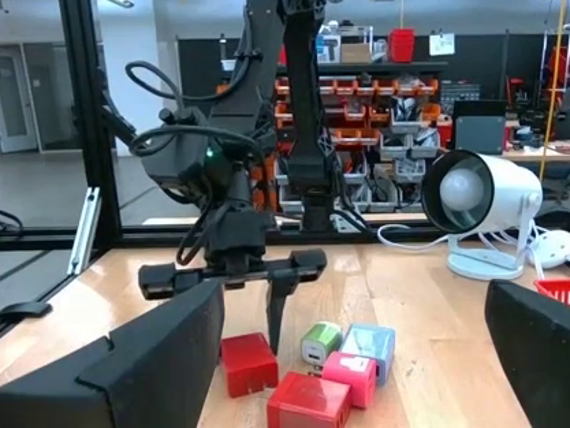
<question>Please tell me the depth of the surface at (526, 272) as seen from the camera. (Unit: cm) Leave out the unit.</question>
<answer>58.2</answer>
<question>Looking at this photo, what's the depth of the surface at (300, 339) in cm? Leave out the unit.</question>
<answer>45.6</answer>
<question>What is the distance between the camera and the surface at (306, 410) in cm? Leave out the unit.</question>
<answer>31.4</answer>
